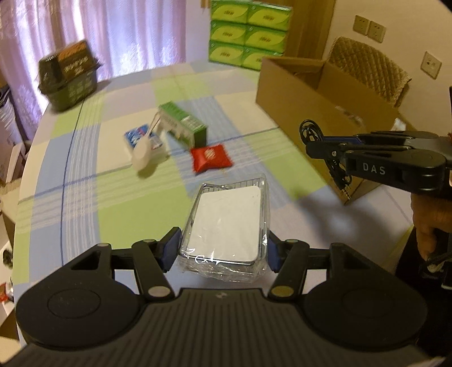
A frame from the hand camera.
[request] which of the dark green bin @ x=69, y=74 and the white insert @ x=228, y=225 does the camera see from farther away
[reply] The dark green bin.
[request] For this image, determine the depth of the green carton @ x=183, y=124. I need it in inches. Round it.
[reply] 14 inches.
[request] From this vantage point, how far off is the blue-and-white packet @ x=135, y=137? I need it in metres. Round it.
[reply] 0.35 metres.
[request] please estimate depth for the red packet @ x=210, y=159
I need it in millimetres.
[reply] 348 millimetres.
